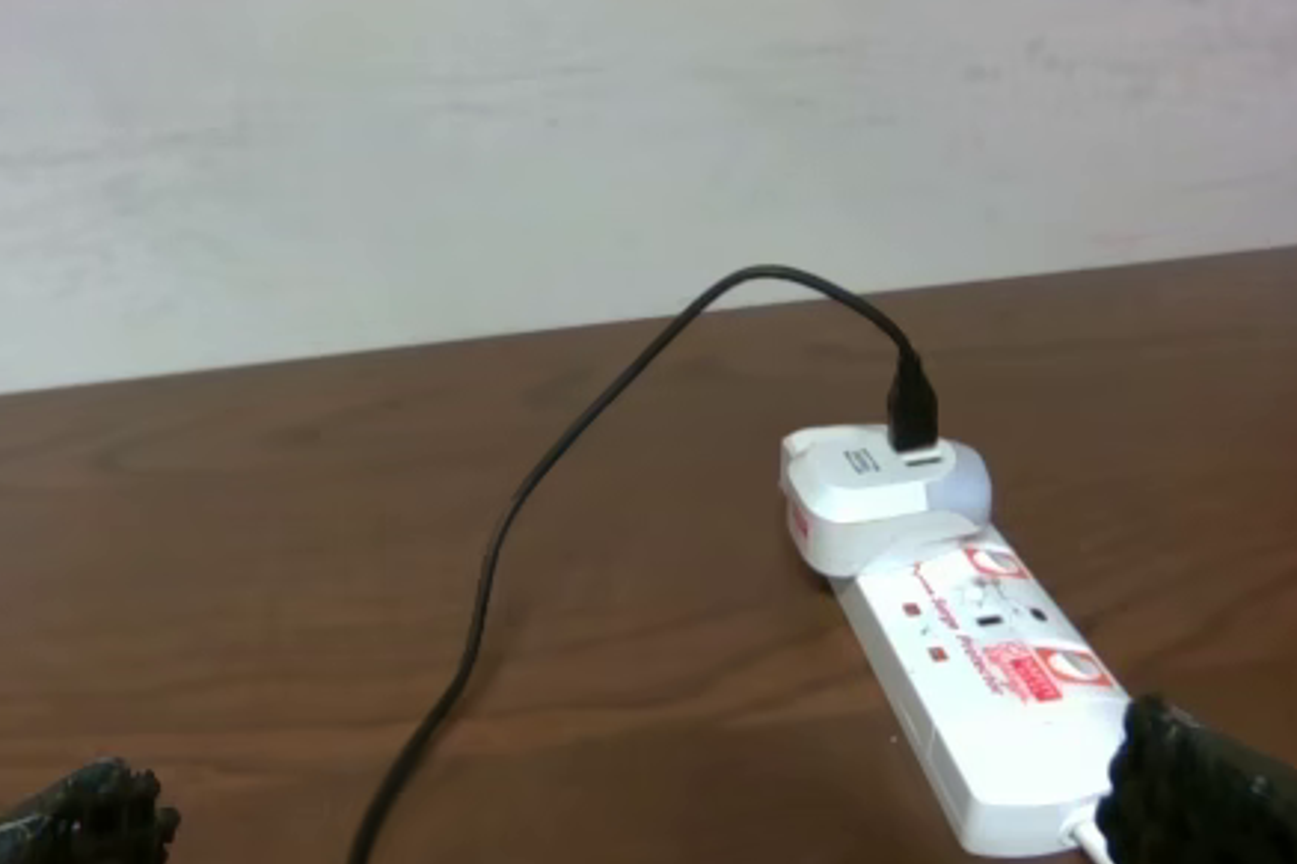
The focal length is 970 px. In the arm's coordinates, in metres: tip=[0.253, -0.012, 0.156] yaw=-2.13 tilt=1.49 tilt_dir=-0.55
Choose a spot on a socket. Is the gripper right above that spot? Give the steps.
Socket: at (980, 651)
Going straight down, the gripper lands: below the image
Error right in the image ≈ 0.110 m
Error up in the image ≈ 0.169 m
Image right, in the arm's axes = (cos(yaw), sin(yaw)) = (cos(-2.13), sin(-2.13)) = (-0.531, -0.848)
Image up, in the arm's axes = (-sin(yaw), cos(yaw)) = (0.848, -0.531)
Move = error right × image right + error up × image up = 0.110 × (-0.531, -0.848) + 0.169 × (0.848, -0.531) = (0.085, -0.183) m
New position = tip + move = (0.253, -0.012) + (0.085, -0.183) = (0.338, -0.195) m
Length of the move = √(0.085² + (-0.183)²) = 0.202 m
Lined up (within 0.02 m)? 0.202 ≥ 0.02, so no
